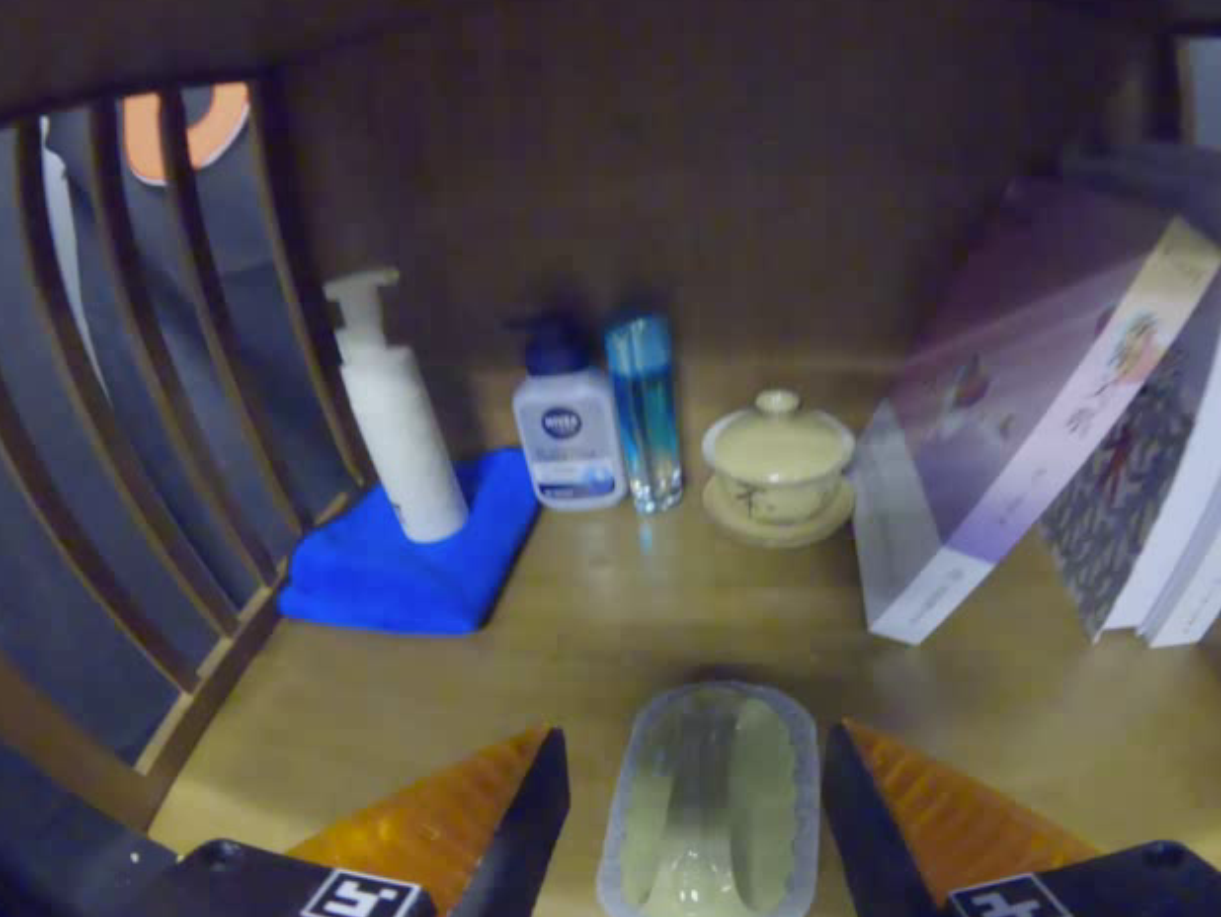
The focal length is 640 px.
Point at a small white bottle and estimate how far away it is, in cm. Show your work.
Position in the image: (566, 394)
Edge pixels: (514, 420), (616, 405)
Span in the image = √((616 - 514)² + (420 - 405)²) = 103 px
True span ≈ 5.9 cm
Depth = focal length · true span / span in the image = 640 · 5.9 / 103 = 36.7 cm
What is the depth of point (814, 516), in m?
0.344
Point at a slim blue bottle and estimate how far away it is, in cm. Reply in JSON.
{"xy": [635, 340], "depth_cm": 31.1}
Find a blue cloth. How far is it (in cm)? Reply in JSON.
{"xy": [372, 582], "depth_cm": 30.8}
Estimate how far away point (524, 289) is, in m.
0.340
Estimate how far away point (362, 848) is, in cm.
7.9
